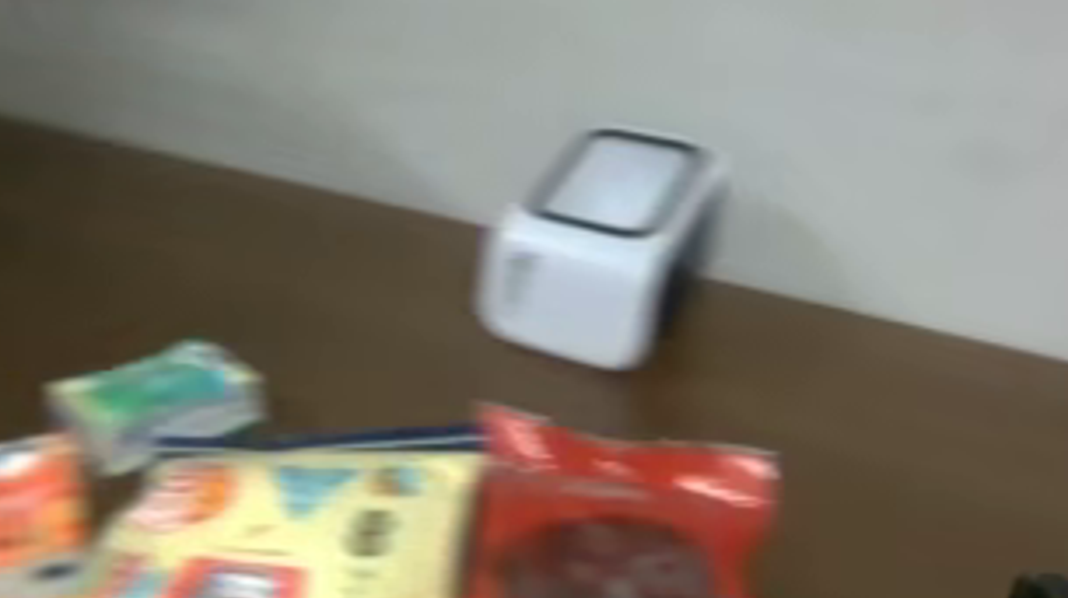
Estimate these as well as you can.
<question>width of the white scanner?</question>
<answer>9.7 centimetres.</answer>
